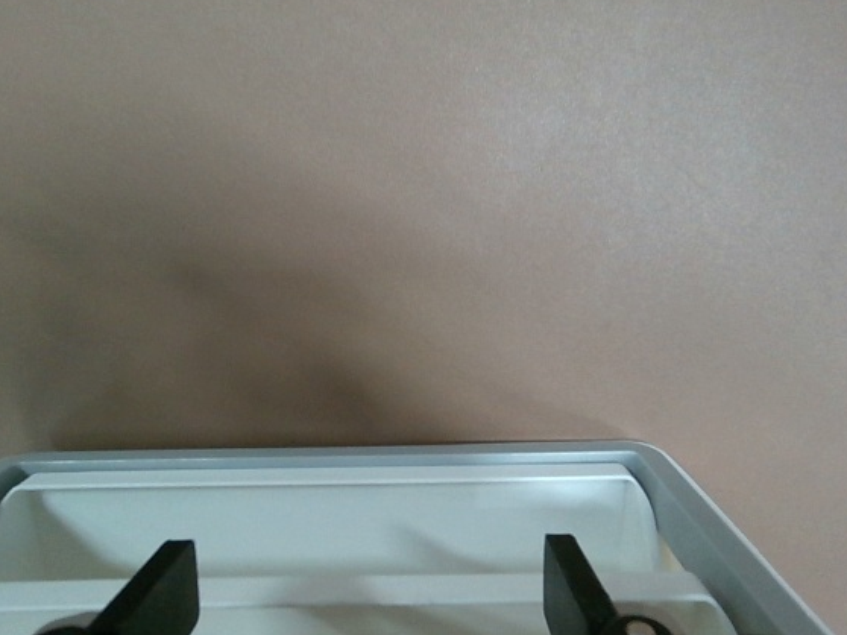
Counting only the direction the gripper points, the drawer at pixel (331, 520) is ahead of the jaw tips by 7 cm.
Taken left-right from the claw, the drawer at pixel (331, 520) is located 2 cm left.
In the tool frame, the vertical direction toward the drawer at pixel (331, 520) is down.
